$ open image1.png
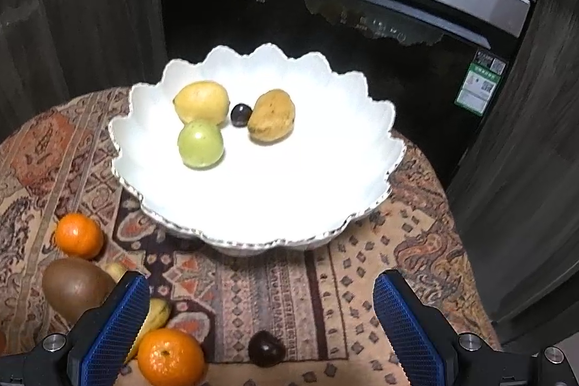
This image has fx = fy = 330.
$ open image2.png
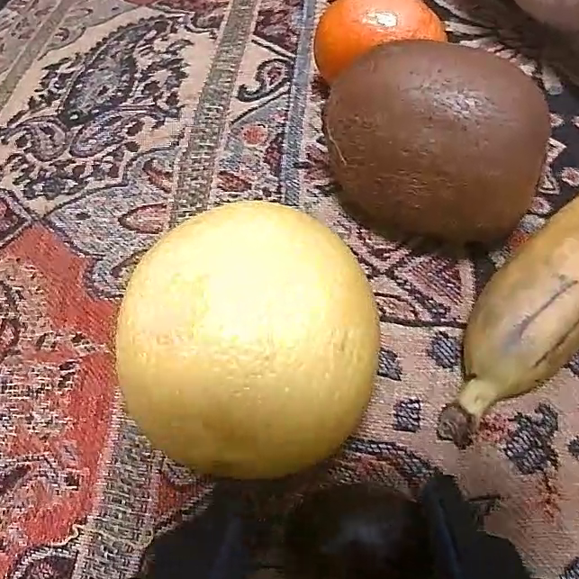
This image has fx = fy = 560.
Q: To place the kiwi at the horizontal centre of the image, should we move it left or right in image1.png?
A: right
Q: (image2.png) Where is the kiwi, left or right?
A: right
